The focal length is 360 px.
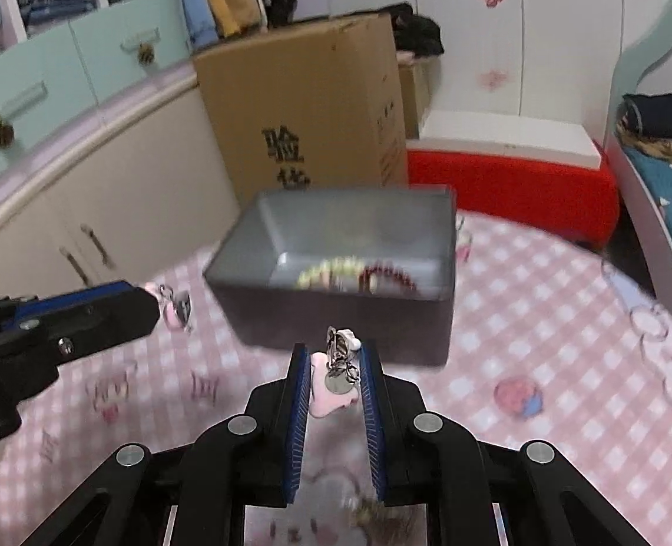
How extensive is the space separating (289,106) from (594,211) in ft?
3.391

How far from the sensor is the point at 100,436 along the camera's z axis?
8.06 inches

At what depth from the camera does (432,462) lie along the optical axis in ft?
0.229

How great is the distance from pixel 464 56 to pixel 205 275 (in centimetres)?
137.1

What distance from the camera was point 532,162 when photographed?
3.328 feet

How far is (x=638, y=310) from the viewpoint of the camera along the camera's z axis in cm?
20.0

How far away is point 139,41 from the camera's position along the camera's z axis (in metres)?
0.709

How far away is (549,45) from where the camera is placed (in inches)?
38.15

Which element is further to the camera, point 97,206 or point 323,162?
point 323,162

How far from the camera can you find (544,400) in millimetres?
179

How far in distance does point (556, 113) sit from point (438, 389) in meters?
1.424

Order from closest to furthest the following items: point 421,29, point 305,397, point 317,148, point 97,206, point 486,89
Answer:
point 305,397, point 97,206, point 317,148, point 421,29, point 486,89

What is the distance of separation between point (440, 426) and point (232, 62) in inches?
34.93

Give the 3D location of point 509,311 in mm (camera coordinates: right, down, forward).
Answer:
(119, 26, 230)

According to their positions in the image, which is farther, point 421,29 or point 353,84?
point 421,29

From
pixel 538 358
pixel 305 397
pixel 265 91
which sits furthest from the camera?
pixel 265 91

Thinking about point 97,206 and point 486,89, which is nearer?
point 97,206

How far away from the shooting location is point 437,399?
19.6 centimetres

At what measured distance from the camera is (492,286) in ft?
0.811

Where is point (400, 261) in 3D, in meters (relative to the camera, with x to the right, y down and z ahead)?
(0.050, -0.009, 0.279)

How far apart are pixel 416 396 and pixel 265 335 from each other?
152mm

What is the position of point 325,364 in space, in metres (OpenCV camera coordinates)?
(-0.004, 0.032, 0.125)

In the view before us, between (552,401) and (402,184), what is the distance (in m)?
0.995
